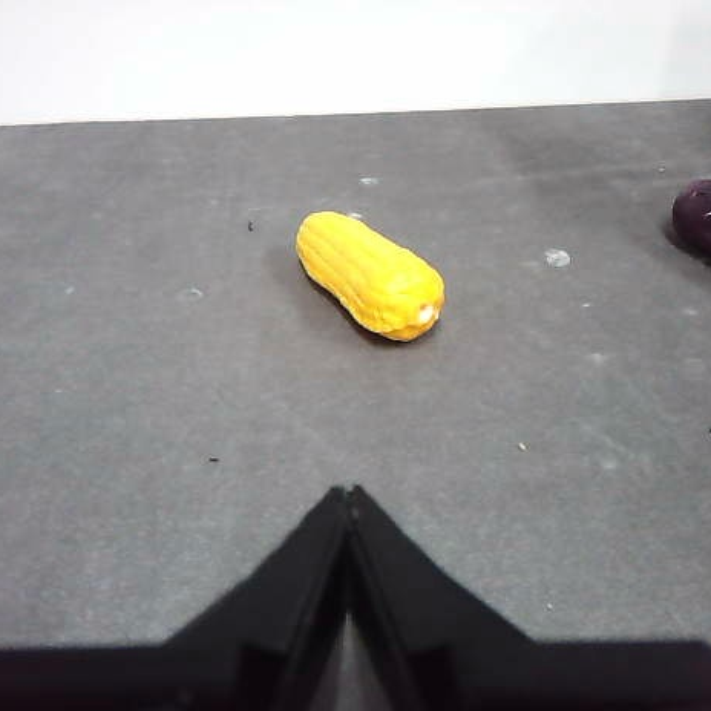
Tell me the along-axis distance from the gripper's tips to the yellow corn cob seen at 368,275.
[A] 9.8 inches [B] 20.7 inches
[A] 9.8 inches
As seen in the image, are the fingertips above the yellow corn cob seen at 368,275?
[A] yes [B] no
[B] no
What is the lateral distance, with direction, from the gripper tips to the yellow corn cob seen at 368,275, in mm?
11 millimetres right.
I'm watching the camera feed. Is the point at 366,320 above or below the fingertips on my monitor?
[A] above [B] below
[A] above
